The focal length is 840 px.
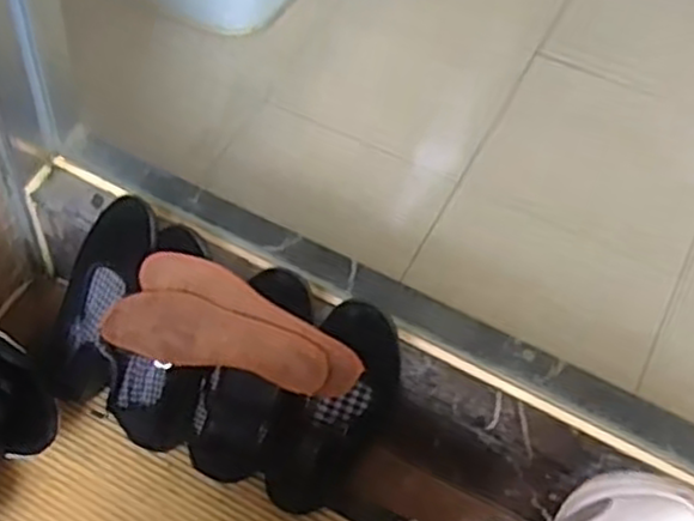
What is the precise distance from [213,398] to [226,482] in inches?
3.70

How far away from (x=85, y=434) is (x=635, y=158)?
2.780ft

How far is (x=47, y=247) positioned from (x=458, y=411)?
20.48 inches

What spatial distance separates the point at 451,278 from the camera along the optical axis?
1091mm

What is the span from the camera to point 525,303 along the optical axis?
3.570 ft

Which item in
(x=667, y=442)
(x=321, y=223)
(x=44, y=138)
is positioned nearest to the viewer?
(x=667, y=442)

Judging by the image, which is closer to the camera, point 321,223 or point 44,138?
point 44,138

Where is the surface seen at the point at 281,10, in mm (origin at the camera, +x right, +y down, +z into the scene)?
(-111, -395, 1387)

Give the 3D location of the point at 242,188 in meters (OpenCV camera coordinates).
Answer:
(-0.140, -0.092, 1.107)

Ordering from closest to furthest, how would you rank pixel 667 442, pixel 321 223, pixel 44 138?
pixel 667 442, pixel 44 138, pixel 321 223

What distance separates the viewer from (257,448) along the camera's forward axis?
2.777 feet

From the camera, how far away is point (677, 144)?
129.3 cm

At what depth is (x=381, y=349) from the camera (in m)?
0.798

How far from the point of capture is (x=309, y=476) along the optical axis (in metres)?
0.849

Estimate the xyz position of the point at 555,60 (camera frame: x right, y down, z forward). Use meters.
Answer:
(0.312, -0.302, 1.400)

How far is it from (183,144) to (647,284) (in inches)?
24.84

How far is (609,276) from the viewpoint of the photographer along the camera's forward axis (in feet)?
3.721

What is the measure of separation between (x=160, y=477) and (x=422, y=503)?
0.287 m

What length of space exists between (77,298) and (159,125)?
36.5 cm

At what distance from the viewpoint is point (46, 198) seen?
91.7cm

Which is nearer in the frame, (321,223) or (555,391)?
(555,391)

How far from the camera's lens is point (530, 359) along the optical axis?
85.0cm
